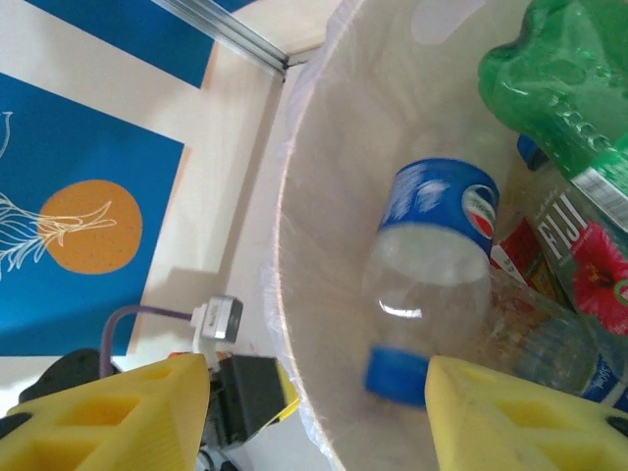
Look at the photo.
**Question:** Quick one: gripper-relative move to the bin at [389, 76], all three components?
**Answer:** right: 38 mm, up: 56 mm and forward: 153 mm

